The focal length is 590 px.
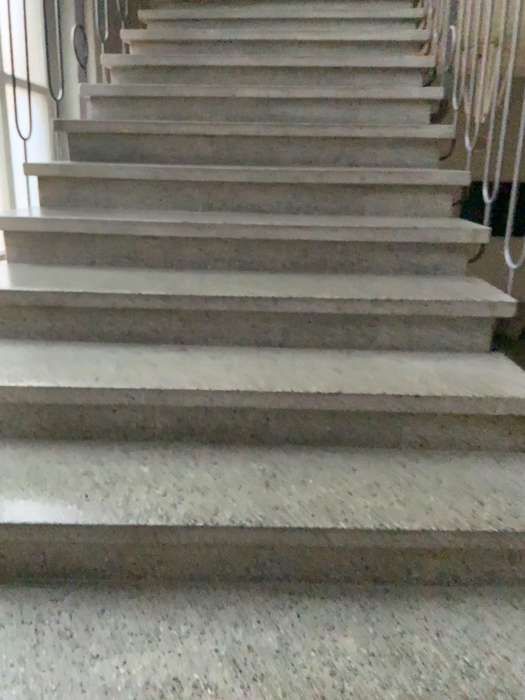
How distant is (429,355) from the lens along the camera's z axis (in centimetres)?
162

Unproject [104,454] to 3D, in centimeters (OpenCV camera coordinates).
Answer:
(-38, 27, 140)

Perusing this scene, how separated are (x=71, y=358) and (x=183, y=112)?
147 cm

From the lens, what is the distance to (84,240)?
1949 millimetres

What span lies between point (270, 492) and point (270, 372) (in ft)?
1.13

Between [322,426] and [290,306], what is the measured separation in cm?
38

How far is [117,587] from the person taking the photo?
1.20 meters

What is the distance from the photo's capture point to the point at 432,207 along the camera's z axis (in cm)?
209

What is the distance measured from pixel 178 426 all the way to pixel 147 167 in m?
1.23

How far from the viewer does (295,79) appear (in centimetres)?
279

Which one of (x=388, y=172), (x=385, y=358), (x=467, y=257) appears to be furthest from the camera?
(x=388, y=172)

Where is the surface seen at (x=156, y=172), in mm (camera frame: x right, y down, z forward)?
(-403, -649, 2240)

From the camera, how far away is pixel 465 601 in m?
1.18

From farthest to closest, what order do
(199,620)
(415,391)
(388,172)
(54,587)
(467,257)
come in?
(388,172) > (467,257) > (415,391) > (54,587) > (199,620)

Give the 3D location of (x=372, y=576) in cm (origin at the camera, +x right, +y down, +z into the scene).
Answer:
(23, 49, 123)

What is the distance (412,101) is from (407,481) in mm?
1892

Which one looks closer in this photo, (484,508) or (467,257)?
(484,508)

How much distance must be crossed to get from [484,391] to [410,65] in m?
1.93

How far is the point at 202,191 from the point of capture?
220cm

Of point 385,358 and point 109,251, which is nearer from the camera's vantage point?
point 385,358

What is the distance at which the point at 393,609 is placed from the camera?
1153 millimetres

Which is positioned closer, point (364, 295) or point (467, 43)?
point (364, 295)

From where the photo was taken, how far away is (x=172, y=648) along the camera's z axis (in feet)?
3.44
